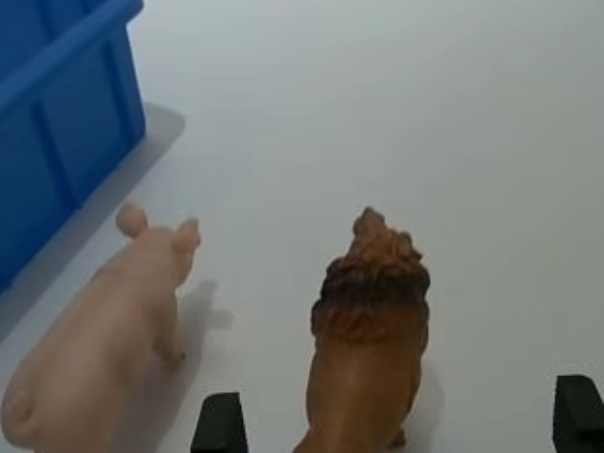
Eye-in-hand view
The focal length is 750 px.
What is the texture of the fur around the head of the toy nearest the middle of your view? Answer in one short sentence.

It is sculpted into rough, shaggy tufts.

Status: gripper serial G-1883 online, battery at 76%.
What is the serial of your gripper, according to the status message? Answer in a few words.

G-1883

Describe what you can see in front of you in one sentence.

A pink toy pig and a brown toy animal with a shaggy mane stand on a white surface, with part of a blue bin at the upper left and black gripper tips at the bottom edge.

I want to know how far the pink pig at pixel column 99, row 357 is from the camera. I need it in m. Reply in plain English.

Relative to the camera, the pink pig at pixel column 99, row 357 sits at a depth of 0.216 metres.

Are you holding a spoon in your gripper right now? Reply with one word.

No

